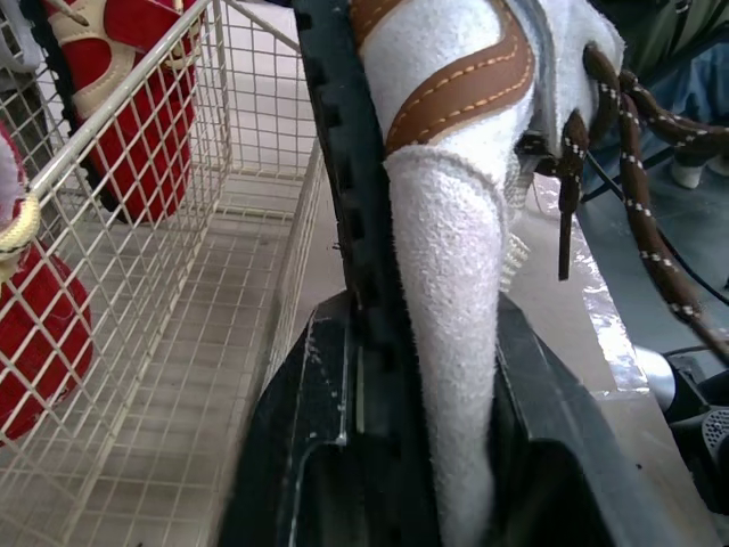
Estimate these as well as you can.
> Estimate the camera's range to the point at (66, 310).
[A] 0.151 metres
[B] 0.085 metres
[A] 0.151 metres
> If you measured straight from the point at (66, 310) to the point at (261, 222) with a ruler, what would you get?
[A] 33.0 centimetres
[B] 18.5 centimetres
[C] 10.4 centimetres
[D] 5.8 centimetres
[B] 18.5 centimetres
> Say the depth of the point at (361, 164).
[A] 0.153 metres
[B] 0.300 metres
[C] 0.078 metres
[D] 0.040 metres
[C] 0.078 metres
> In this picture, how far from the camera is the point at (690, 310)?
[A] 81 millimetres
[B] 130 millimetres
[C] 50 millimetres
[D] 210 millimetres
[A] 81 millimetres
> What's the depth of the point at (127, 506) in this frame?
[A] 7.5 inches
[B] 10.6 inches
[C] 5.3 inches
[A] 7.5 inches
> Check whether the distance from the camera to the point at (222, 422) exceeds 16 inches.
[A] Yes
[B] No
[B] No
